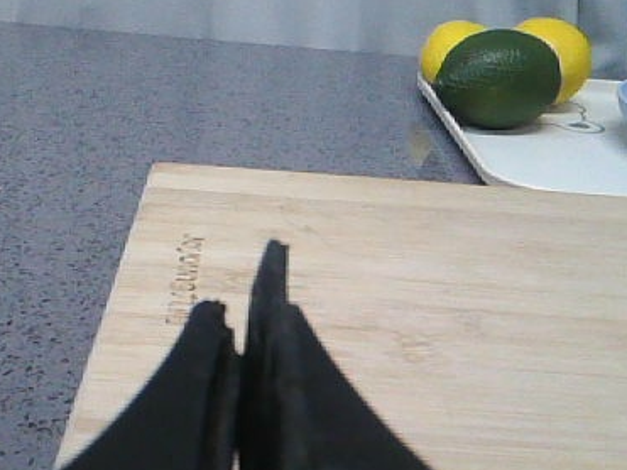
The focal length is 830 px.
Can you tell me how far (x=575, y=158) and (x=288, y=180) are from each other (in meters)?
0.22

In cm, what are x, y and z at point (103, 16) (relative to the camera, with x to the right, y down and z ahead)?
(-19.4, -20.3, 74.7)

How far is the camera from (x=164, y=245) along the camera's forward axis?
1.081 feet

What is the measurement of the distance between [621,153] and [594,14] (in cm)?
27.5

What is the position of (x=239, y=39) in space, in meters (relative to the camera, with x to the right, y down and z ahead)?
(-0.070, -0.184, 0.769)

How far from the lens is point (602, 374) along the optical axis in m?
0.28

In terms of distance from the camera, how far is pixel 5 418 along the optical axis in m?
0.25

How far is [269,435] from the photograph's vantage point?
0.09m

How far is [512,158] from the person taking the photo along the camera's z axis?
0.53m

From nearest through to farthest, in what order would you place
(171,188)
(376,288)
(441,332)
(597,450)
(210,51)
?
1. (597,450)
2. (441,332)
3. (376,288)
4. (171,188)
5. (210,51)

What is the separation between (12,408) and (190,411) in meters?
0.19

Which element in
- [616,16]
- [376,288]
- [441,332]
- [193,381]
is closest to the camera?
[193,381]

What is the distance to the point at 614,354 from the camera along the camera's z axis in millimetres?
295

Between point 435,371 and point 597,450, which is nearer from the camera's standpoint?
point 597,450

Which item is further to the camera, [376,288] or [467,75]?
[467,75]

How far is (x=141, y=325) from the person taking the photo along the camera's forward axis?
274 millimetres

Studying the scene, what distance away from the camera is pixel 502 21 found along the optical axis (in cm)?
78.3

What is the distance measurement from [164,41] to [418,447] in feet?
1.93

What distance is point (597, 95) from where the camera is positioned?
69.8 cm

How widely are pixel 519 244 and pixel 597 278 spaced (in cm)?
3.6

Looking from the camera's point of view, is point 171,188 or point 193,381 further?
point 171,188

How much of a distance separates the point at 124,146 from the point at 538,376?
29.1 centimetres

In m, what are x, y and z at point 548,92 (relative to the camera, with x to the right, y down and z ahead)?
(0.155, -0.095, 0.558)
